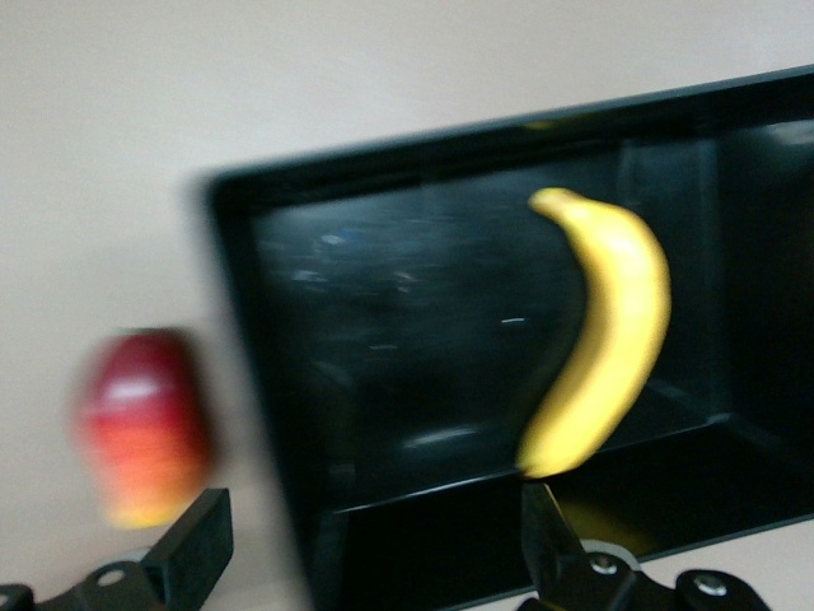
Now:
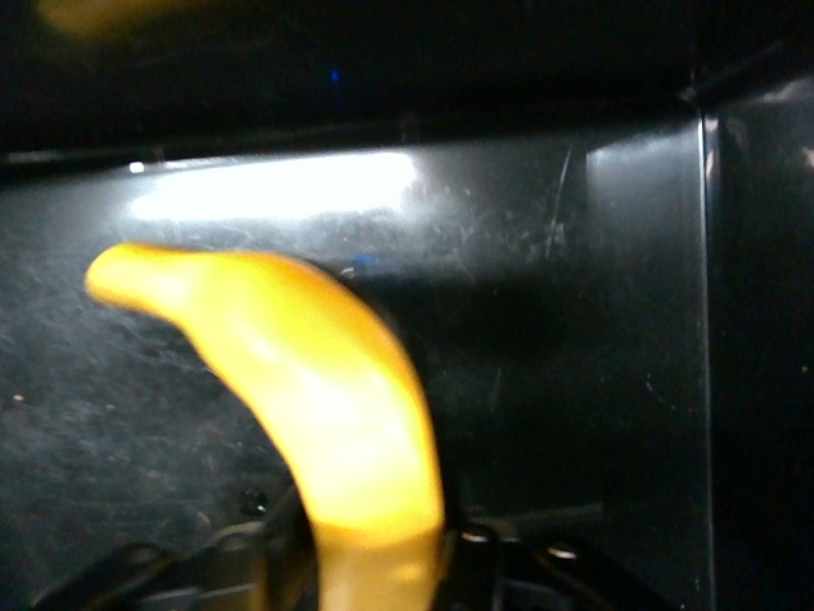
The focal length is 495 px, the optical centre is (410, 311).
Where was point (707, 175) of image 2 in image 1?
[708, 163]
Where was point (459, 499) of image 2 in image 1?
on the gripper
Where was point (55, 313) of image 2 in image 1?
[420, 241]
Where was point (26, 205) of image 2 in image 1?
[409, 192]
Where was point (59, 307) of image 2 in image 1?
[422, 238]
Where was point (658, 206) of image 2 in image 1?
[681, 178]
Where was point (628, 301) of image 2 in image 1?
[669, 222]
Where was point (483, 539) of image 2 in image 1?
on the gripper
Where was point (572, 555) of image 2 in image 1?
on the gripper
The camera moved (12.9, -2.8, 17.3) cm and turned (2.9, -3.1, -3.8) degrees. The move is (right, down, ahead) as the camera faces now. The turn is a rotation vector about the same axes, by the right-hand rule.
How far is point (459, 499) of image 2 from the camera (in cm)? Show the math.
Same point in image 1: it moves with the camera, so can't triangulate
Depth by eye ≈ 13.7 cm
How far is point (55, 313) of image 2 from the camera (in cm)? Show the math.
Same point in image 1: (420, 241)
Lens distortion: small
Corrected for the turn = (420, 241) rotated by (-2.9, 3.1, 3.8) degrees = (450, 268)
Disparity in x = 450 - 55 = 395 px
Pixels from centre = 450 - 410 = 40 px
Depth = (focal length * move right - pixels from centre * move ahead) / disparity = (495 * 12.9 - 40 * 17.3) / 395 = (6385.5 - 692) / 395 = 5693.5 / 395 = 14.4 cm
